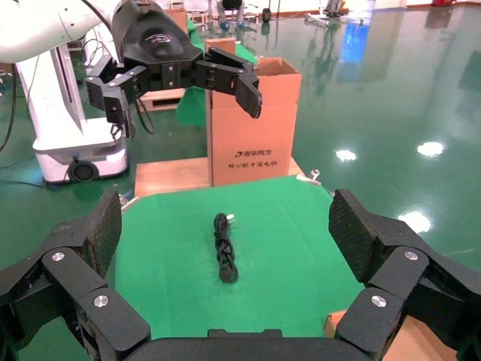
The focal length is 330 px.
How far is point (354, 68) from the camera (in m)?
3.727
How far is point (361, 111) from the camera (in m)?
2.779
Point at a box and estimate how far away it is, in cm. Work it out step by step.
Location: (249, 148)
Opposite edges: (208, 122), (295, 120)
Span in the image = √((295 − 208)² + (122 − 120)²) = 87 px
Physical span ≈ 39.1 cm
Depth = focal length × physical span ÷ span in the image = 330 × 39.1 ÷ 87 = 148.3 cm
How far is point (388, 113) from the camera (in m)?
2.722
